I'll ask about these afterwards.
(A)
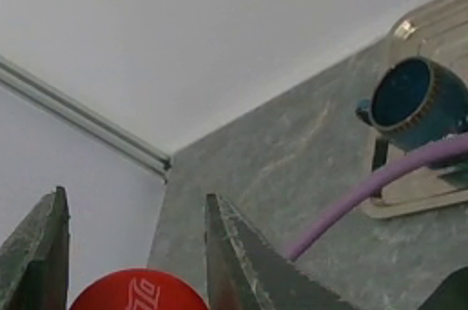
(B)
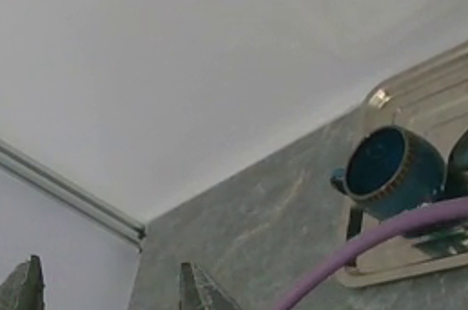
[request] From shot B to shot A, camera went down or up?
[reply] Down.
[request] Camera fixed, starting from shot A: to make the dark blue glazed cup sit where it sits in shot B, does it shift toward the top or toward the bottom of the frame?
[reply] Toward the bottom.
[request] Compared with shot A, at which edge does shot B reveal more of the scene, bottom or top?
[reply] Top.
